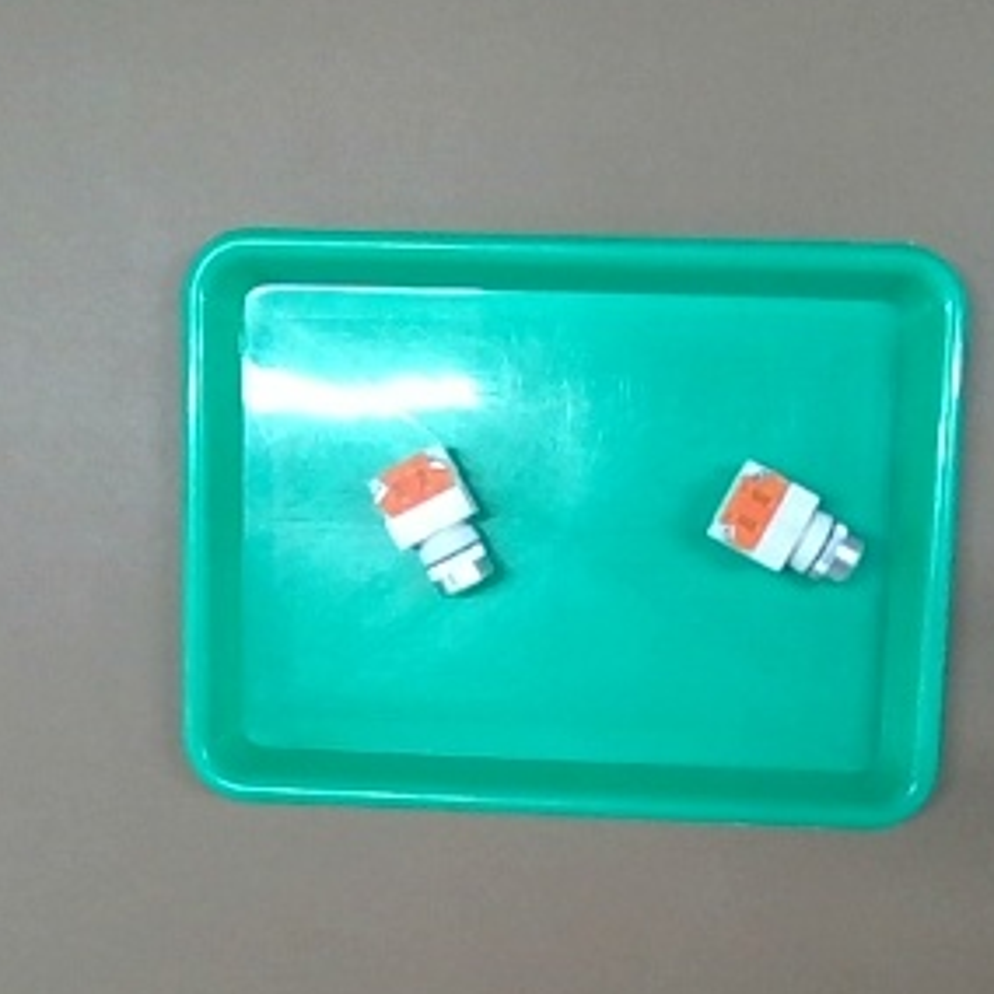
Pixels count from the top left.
<question>Determine the physical width of the green tray.</question>
<answer>0.340 meters</answer>
<question>Estimate depth: the green tray.</question>
<answer>0.629 meters</answer>
